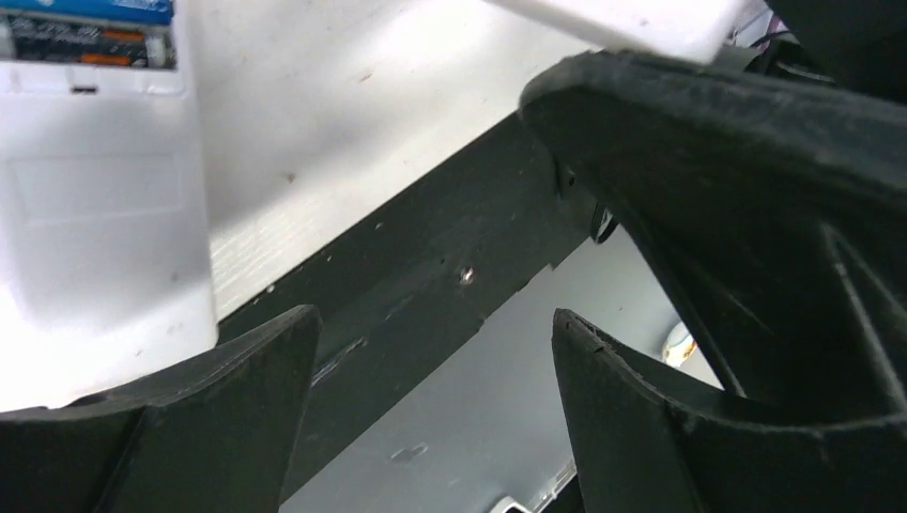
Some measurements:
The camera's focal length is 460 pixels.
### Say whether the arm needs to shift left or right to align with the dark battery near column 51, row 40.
For the dark battery near column 51, row 40, it's left.

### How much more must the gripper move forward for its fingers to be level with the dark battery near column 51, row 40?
About 31mm along the axis.

